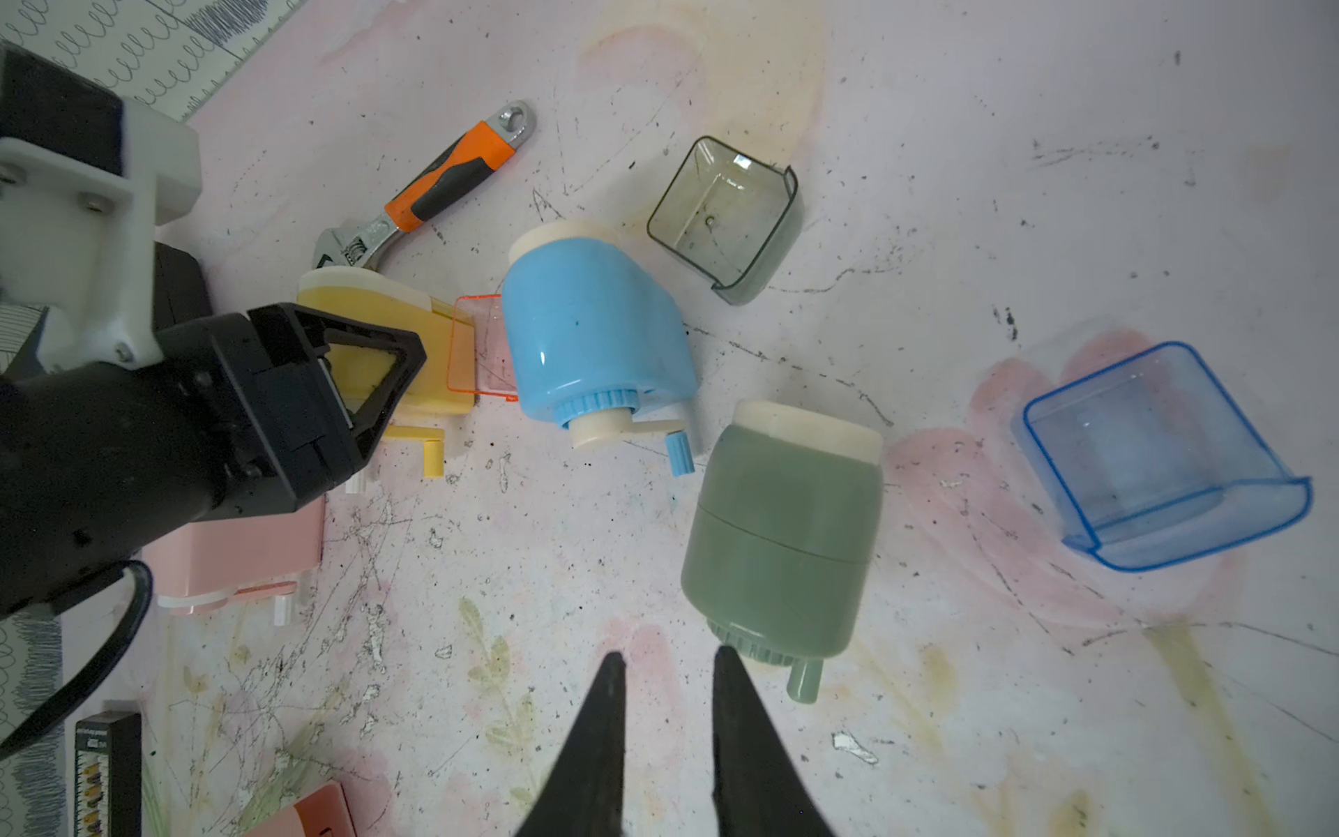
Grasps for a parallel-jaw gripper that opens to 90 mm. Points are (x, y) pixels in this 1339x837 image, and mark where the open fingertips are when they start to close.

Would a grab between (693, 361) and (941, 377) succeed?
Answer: No

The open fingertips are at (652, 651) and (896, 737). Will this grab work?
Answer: No

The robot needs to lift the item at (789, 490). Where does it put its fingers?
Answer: [[686, 480], [911, 555]]

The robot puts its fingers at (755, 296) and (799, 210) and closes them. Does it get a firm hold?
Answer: No

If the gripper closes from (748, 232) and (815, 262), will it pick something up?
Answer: Yes

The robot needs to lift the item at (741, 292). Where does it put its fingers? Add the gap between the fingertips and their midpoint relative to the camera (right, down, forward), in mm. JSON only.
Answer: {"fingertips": [[748, 244], [801, 271]], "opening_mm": 28, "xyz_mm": [52, -66, 219]}

